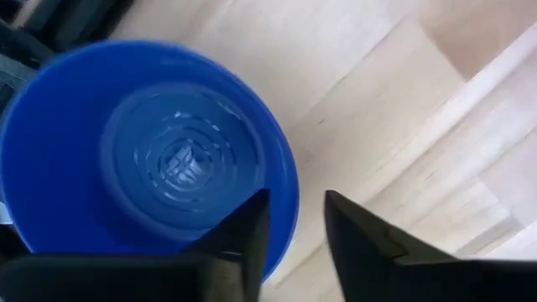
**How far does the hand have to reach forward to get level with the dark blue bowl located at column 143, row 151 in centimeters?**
3.7 centimeters

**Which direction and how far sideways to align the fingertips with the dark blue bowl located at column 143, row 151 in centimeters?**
left 7.7 centimeters

